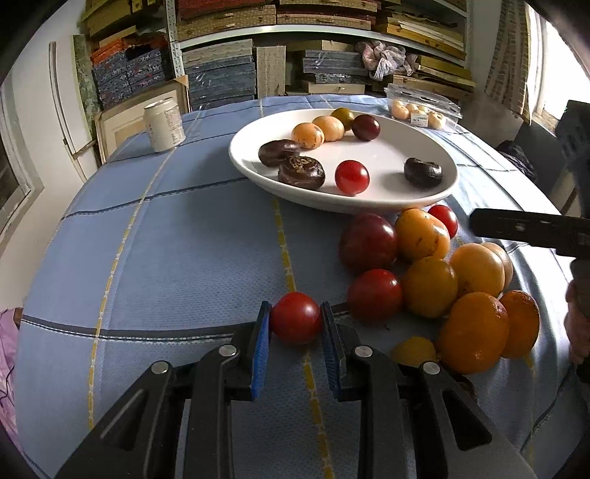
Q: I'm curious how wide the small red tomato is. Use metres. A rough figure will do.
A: Roughly 0.03 metres
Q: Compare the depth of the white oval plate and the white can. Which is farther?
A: The white can
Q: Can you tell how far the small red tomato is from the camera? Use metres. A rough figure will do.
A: Roughly 0.10 metres
